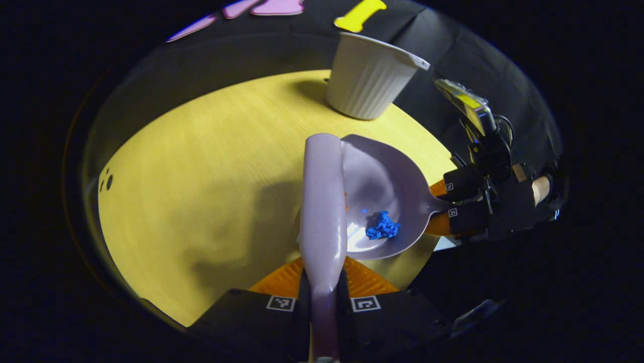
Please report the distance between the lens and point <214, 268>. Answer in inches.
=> 6.4 inches
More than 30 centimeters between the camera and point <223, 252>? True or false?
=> false
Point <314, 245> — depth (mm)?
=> 105 millimeters
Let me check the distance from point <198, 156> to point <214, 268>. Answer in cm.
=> 21.9 centimeters
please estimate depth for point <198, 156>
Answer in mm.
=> 229 millimeters
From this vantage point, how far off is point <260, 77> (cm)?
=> 37.6 centimeters
